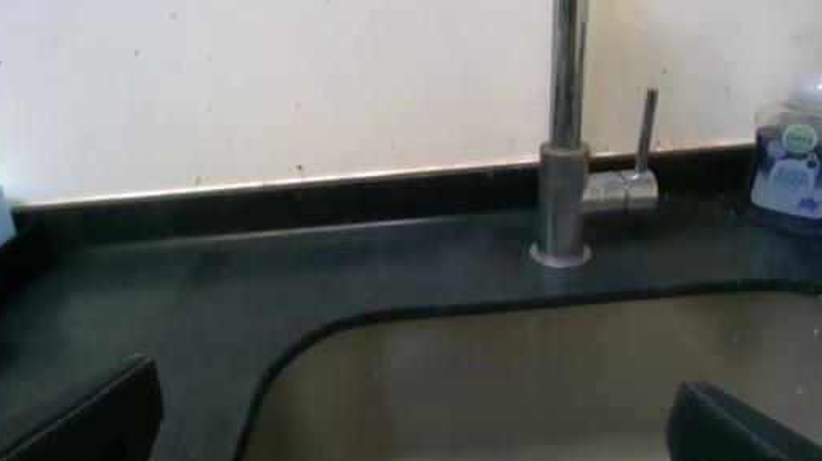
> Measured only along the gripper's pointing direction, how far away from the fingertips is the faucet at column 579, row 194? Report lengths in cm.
28.7
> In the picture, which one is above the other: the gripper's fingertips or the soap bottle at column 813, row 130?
the soap bottle at column 813, row 130
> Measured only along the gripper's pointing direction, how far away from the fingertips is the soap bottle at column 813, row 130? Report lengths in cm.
32.3
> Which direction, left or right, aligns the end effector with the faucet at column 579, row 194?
right
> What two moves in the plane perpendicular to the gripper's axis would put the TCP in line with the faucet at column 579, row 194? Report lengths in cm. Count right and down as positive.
[11.8, 9.8]
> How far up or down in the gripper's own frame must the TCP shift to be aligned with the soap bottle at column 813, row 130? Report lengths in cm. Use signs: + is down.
5.9
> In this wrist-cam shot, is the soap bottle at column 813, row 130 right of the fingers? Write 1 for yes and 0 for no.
1
